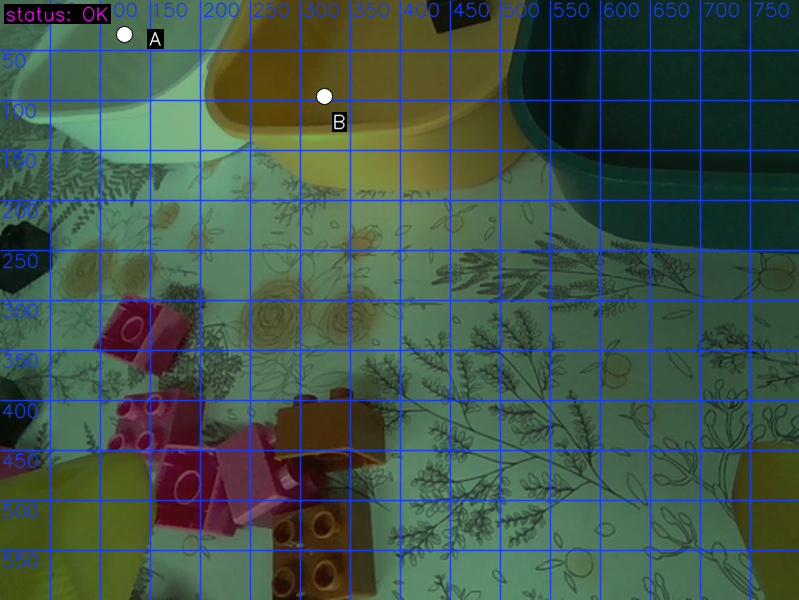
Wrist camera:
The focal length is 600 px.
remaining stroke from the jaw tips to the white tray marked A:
38.5cm
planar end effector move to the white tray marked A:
22.2cm to the left, then 3.0cm up
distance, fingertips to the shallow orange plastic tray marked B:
29.4cm
